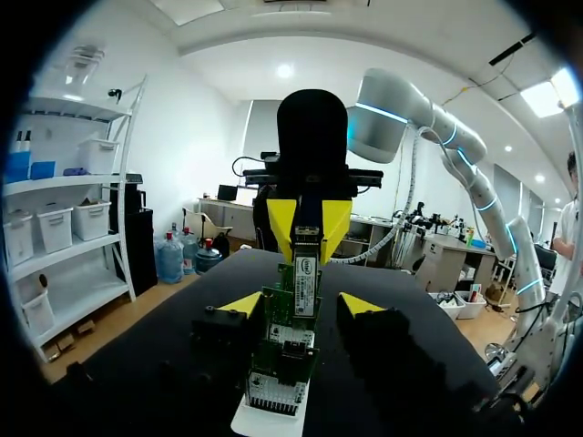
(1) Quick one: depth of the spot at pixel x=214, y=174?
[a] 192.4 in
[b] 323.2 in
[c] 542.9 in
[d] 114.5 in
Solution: [d] 114.5 in
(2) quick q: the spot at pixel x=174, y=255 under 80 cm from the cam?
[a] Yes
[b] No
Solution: [b] No
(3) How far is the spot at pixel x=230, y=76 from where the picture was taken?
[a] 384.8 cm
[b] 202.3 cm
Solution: [b] 202.3 cm
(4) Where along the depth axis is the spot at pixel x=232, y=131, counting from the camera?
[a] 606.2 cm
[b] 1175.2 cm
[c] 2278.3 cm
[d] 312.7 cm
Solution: [d] 312.7 cm
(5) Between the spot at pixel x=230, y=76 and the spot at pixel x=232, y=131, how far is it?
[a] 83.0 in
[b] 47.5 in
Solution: [b] 47.5 in
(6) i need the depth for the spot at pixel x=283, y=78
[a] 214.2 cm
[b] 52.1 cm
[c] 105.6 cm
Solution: [a] 214.2 cm
